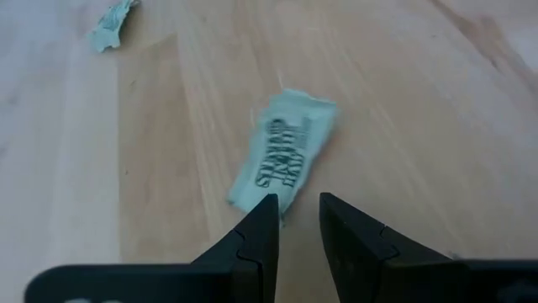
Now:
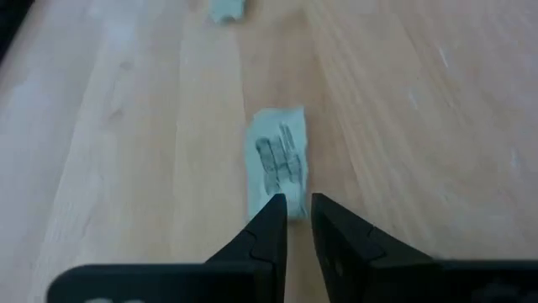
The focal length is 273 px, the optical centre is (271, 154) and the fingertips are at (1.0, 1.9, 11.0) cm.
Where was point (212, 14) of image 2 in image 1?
[94, 43]
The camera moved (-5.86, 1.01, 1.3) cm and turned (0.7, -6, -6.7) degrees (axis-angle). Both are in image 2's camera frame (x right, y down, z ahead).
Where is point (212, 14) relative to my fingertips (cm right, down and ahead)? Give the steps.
Same point in image 1: (94, 43)
Lens distortion: small
Corrected for the turn = (94, 43) rotated by (-0.7, 6, 6.7) degrees = (146, 36)
Shift in x = 146 - 212 = -66 px
Pixels from centre = 146 - 271 = -125 px
Depth = (focal length · move right - pixels from centre · move ahead) / shift = (273 · (-5.86) - (-125) · 1.3) / (-66) = (-1599.78 - (-162.5)) / (-66) = -1437.28 / (-66) = 21.8 cm
Right of the camera = (x - centre x) · depth / focal length = (212 - 271) · 21.8 / 273 = -4.7 cm
Down from the camera = (y - centre y) · depth / focal length = (14 - 154) · 21.8 / 273 = -11.2 cm
Offset = (right, down, depth) - fingertips = (-4.7, -11.2, 21.8) - (1.0, 1.9, 11.0) = (-5.7, -13.1, 10.8) cm
Between the fingers? no
